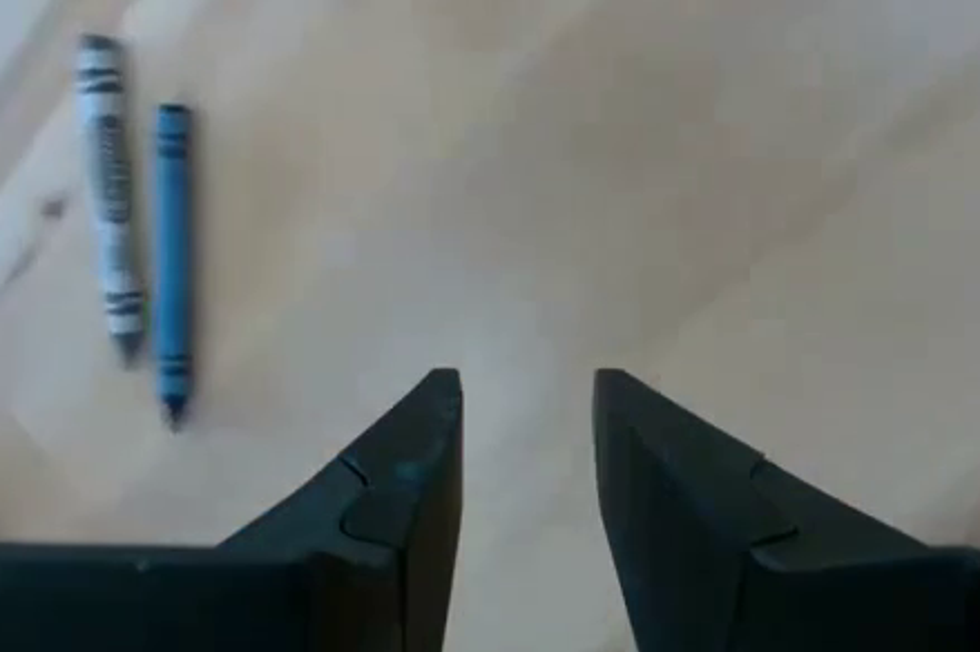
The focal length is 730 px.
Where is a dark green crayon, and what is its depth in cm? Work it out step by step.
Position in the image: (170, 260)
Edge pixels: (173, 106), (173, 425)
Size in pixels = 425 − 106 = 319 px
Actual size ≈ 9.0 cm
Depth = focal length × actual size ÷ size in pixels = 730 × 9.0 ÷ 319 = 20.6 cm
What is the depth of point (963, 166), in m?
0.148
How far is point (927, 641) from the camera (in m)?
0.040
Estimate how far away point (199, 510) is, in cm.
21.6
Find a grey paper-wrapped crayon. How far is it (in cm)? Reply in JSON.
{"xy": [110, 190], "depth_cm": 19.8}
